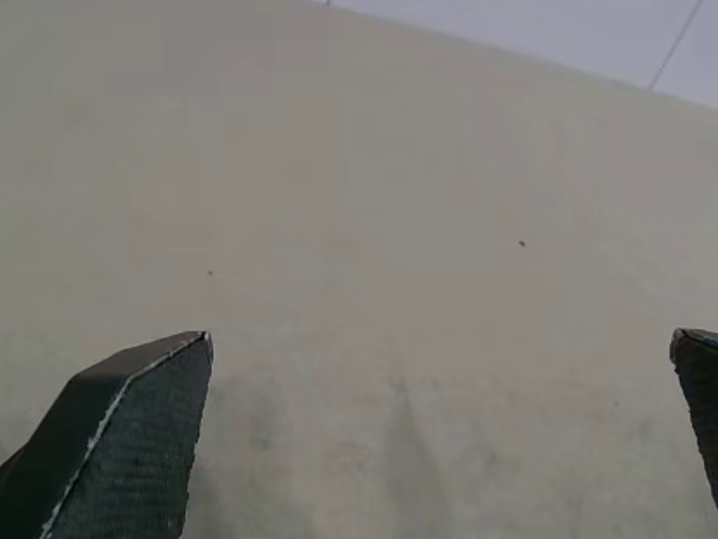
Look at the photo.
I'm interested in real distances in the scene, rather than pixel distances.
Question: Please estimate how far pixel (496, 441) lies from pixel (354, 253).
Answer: Roughly 10.4 centimetres

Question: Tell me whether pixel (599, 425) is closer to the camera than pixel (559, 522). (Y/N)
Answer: N

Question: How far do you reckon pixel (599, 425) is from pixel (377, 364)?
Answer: Roughly 8.8 centimetres

